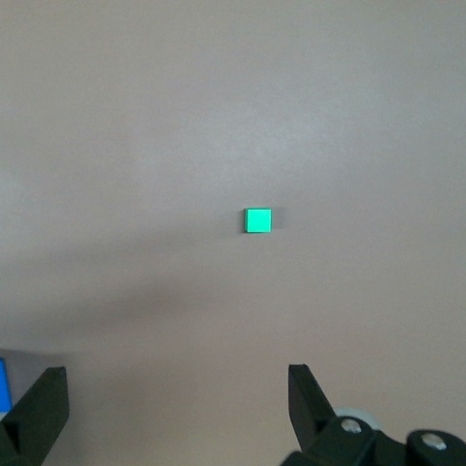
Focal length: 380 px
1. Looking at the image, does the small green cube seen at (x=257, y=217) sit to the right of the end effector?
yes
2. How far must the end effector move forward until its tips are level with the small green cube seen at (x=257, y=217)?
approximately 42.0 centimeters
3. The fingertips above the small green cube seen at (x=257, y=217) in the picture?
no
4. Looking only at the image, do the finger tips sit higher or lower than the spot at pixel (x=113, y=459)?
higher
